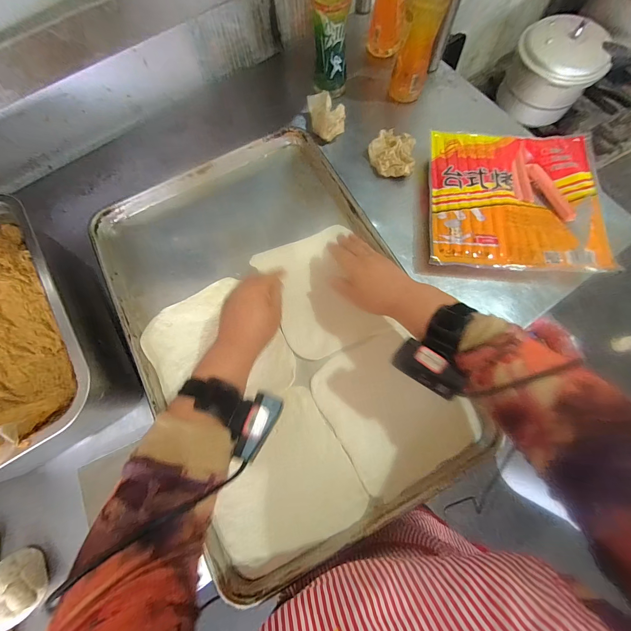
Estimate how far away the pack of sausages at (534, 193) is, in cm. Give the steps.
Edges: (429, 202), (599, 202)
Actual size ~ 30.5 cm
Size in the image = 599 - 429 = 170 px
Focal length ~ 300 px
Distance from the camera = focal length * actual size / size in the image = 300 * 30.5 / 170 = 53.8 cm
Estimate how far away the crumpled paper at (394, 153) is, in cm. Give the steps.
Edges: (391, 128), (392, 178)
Actual size ~ 9.9 cm
Size in the image = sqrt((392 - 391)**2 + (178 - 128)**2) = 50 px
Distance from the camera = focal length * actual size / size in the image = 300 * 9.9 / 50 = 59.4 cm
